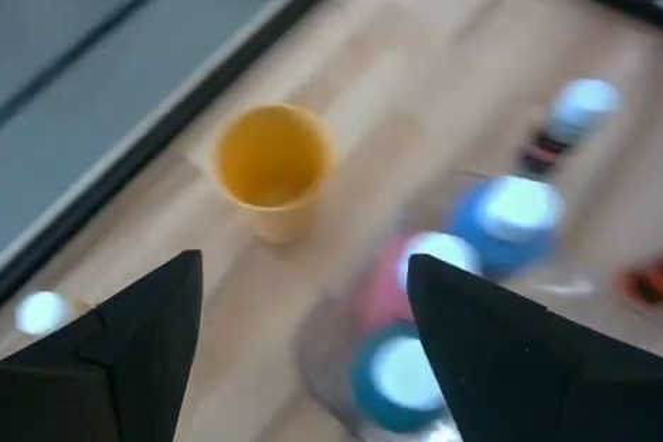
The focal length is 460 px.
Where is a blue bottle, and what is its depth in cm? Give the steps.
Location: (507, 213)
Edges: (479, 184), (542, 260)
Size in pixels = sqrt((542 - 479)**2 + (260 - 184)**2) = 99 px
Physical size ~ 4.9 cm
Distance = focal length * physical size / size in pixels = 460 * 4.9 / 99 = 22.8 cm
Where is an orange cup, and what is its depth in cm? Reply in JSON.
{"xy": [275, 160], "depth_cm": 36.1}
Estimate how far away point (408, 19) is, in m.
0.482
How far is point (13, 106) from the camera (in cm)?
159.9
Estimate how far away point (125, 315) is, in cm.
7.3
